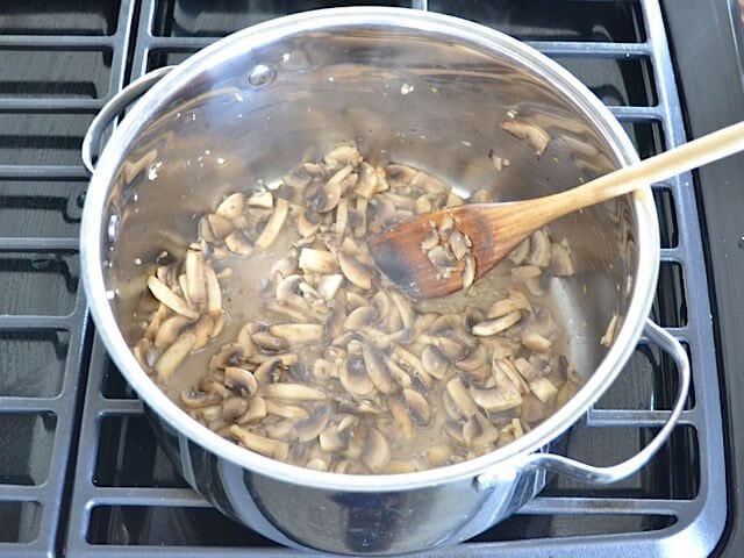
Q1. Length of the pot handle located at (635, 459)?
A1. 3.9 in

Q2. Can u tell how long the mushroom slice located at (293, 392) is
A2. 1.2 in

